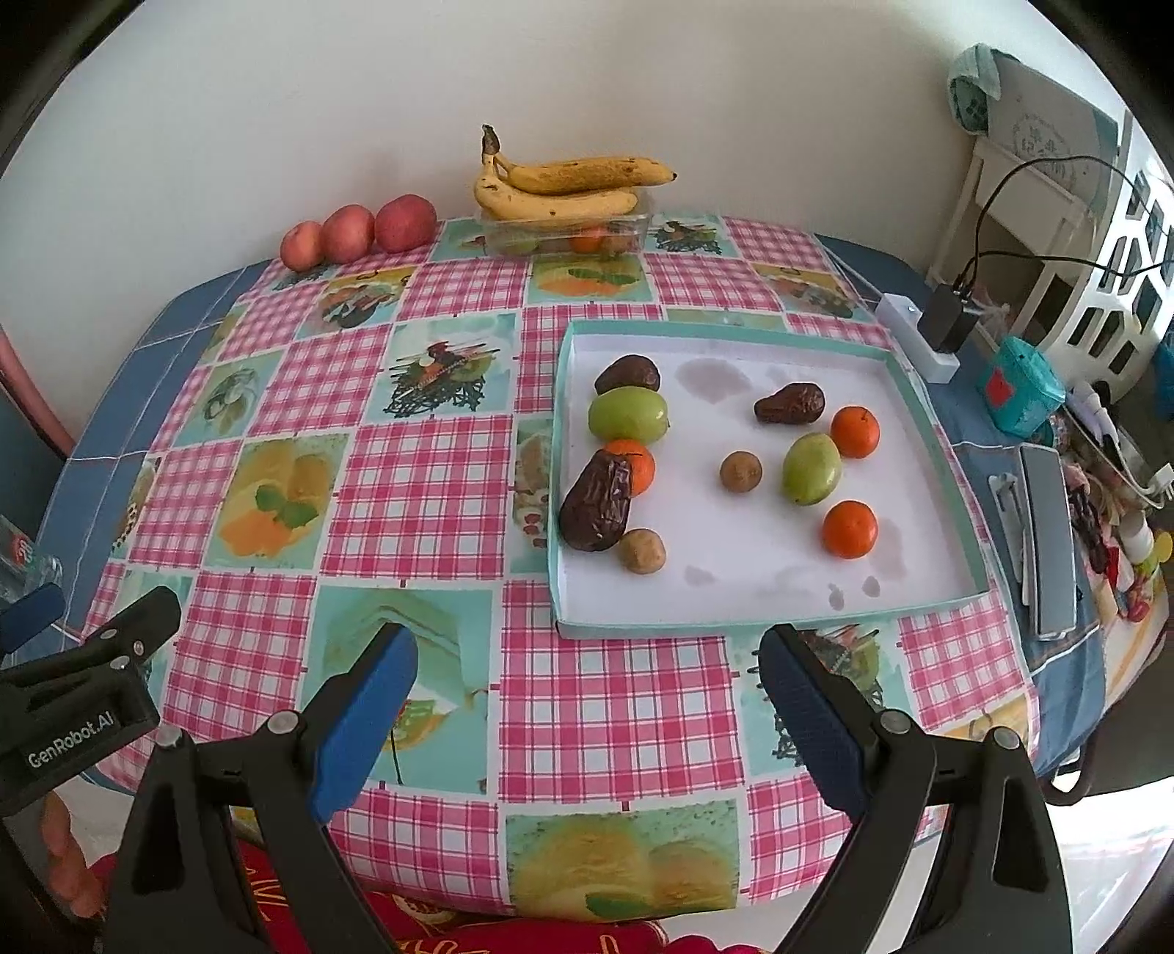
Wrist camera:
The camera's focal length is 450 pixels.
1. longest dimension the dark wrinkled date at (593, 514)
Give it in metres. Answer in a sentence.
In the real world, the longest dimension of the dark wrinkled date at (593, 514) is about 0.054 metres.
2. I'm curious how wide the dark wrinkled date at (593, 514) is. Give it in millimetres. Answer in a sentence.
The width across the dark wrinkled date at (593, 514) works out to 34 millimetres.
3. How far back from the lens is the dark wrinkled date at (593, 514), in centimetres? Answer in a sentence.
Looking through the camera, the dark wrinkled date at (593, 514) is about 23.6 centimetres away.
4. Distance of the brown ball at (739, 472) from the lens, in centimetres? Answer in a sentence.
The brown ball at (739, 472) lies at roughly 26.2 centimetres from the camera.
